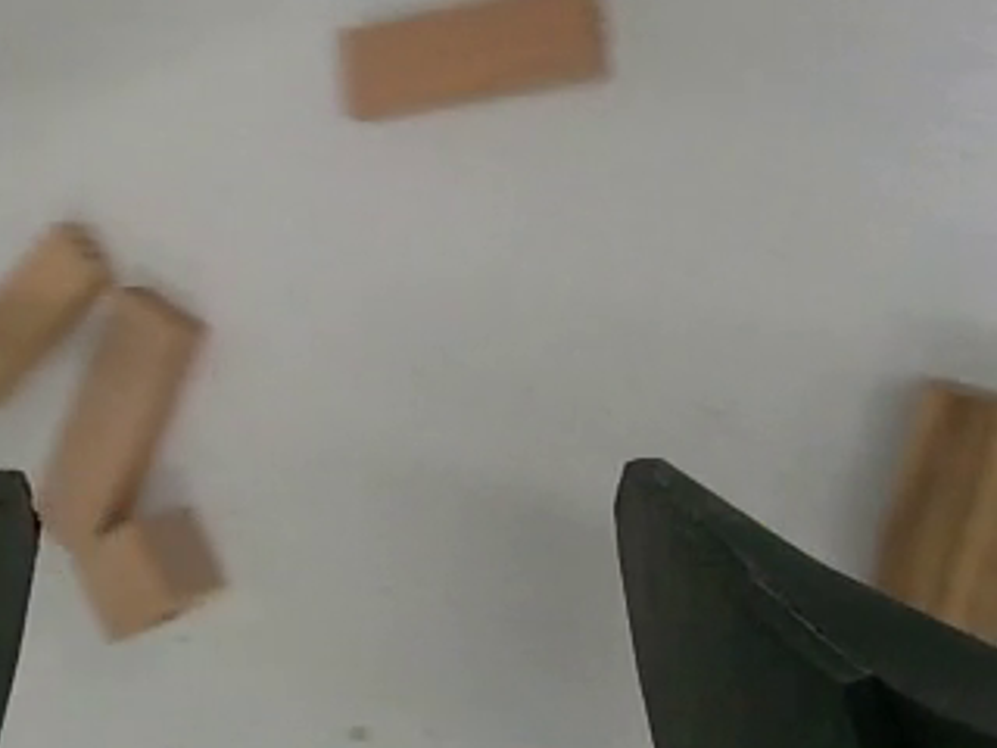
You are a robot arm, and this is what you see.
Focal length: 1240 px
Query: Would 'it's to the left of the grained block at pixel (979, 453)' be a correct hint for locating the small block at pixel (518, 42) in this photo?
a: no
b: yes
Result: b: yes
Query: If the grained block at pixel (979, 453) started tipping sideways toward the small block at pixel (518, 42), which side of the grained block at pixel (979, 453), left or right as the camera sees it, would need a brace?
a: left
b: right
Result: a: left
